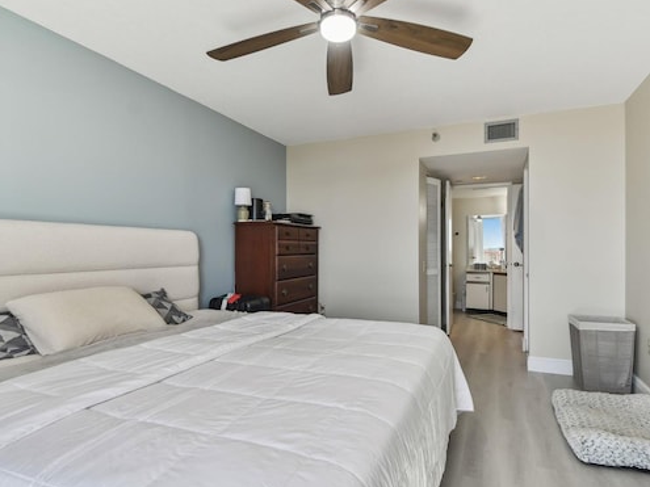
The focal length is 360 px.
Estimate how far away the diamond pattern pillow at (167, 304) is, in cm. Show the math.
Edge pixels: (150, 291), (183, 323)
True size ≈ 31.3 cm
Size in the image = sqrt((183 - 150)^2 + (323 - 291)^2) = 46 px
Distance from the camera = focal length * true size / size in the image = 360 * 31.3 / 46 = 245.0 cm
